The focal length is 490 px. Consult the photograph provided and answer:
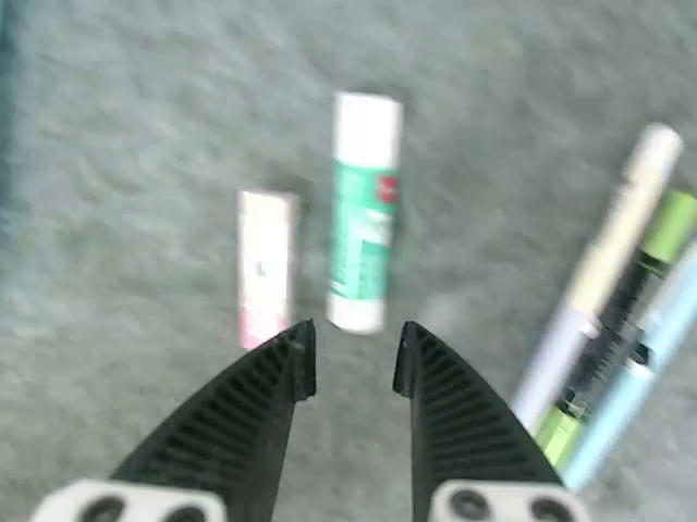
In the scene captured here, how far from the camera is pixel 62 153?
0.175 metres

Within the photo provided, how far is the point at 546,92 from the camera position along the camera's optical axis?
0.177 meters

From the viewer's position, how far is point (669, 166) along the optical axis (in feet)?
0.612

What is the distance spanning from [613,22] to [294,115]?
116 millimetres

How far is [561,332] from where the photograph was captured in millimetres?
202

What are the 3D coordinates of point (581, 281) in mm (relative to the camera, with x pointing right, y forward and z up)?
(89, 198, -8)

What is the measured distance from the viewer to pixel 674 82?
0.178 metres

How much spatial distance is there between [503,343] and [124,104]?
0.563ft

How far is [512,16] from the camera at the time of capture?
16.9 centimetres

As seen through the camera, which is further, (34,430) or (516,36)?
(34,430)

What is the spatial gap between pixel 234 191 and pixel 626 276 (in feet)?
0.521

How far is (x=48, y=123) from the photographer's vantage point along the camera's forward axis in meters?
0.172

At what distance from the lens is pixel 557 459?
0.713ft

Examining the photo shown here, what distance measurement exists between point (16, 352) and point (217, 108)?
128 millimetres

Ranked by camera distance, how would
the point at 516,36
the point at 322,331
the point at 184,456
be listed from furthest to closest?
the point at 322,331 > the point at 516,36 > the point at 184,456

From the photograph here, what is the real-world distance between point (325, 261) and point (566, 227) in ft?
0.314

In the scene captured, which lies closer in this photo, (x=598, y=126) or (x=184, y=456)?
(x=184, y=456)

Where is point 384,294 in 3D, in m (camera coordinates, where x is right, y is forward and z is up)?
(0.011, 0.197, -0.013)

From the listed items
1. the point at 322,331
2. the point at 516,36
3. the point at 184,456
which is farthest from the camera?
the point at 322,331

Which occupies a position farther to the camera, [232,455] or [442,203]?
[442,203]

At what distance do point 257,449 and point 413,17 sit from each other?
5.76 inches

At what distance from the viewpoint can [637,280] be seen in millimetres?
201

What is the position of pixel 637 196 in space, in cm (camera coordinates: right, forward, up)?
(10.5, 18.6, 2.5)
